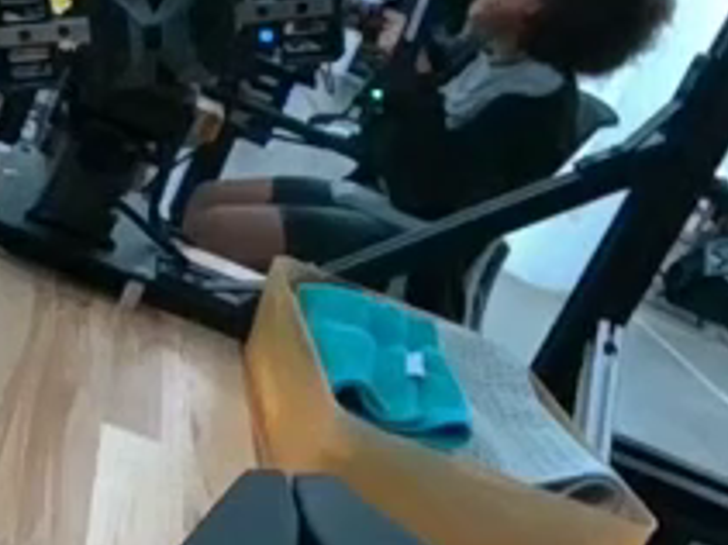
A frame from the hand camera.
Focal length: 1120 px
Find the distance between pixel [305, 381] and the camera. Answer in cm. Looks like 59.6 centimeters.
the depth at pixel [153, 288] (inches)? I'd estimate 30.3 inches.
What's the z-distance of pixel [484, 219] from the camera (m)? About 0.786 meters.
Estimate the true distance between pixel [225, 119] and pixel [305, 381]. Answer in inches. That's roughly 6.3 inches.
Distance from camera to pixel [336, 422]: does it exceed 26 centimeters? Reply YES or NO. YES
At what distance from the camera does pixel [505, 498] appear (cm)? Approximately 56.5 centimeters.
